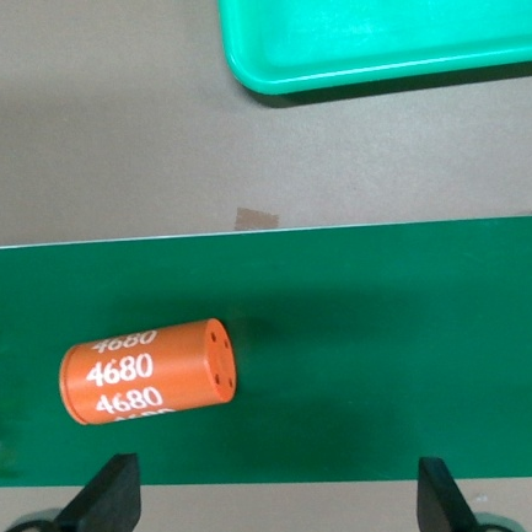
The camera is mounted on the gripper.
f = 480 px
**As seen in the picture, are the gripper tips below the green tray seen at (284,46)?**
Yes.

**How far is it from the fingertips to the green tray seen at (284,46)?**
Around 262 millimetres to the green tray seen at (284,46).

